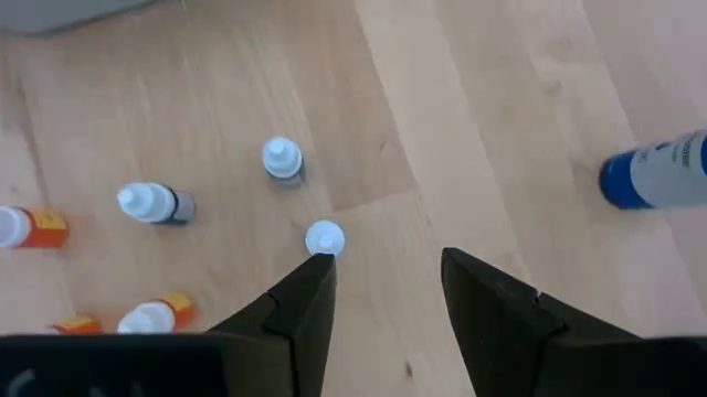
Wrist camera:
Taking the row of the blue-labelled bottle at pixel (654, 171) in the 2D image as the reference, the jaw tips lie below it.
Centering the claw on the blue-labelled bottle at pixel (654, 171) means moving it 136 mm to the right and 8 mm up.
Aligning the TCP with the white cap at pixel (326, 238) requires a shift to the left.
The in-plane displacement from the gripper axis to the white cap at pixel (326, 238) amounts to 25 mm to the left and 22 mm down.
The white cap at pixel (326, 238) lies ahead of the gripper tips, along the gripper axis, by 58 mm.
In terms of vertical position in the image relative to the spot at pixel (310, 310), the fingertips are further up.
